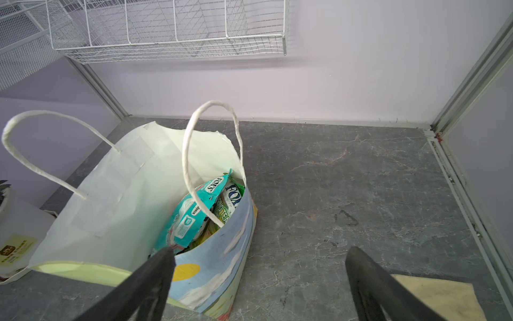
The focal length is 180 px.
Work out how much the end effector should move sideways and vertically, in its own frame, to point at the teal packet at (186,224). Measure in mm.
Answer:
left: 98 mm; down: 103 mm
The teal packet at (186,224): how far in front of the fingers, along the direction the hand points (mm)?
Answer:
about 119 mm
